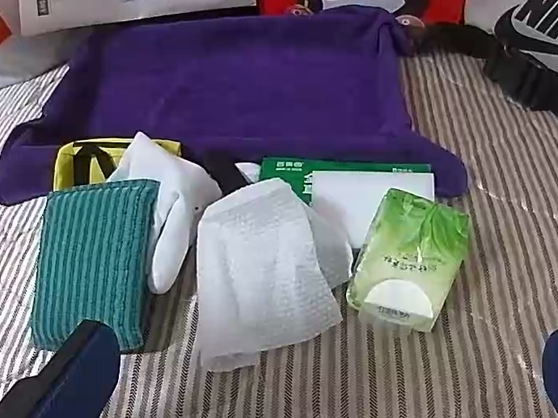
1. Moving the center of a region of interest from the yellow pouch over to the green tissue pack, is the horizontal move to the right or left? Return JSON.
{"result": "right"}
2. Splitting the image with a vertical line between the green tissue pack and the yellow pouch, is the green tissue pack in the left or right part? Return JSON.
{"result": "right"}
